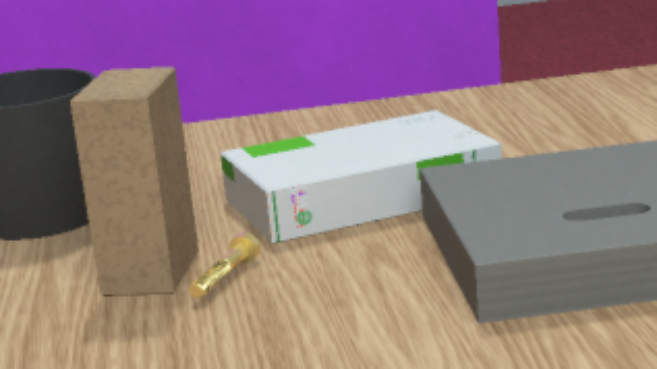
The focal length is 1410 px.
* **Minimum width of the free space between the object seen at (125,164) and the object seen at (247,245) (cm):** 0.8
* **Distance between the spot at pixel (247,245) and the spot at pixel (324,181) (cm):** 3.7
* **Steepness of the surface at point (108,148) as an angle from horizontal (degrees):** 90
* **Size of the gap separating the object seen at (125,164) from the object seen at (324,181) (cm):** 2.3
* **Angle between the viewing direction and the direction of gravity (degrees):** 72
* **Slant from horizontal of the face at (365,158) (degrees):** 1
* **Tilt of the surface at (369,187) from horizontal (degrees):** 90
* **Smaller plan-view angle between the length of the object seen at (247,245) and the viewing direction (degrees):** 23
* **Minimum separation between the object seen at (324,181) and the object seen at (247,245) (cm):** 1.3
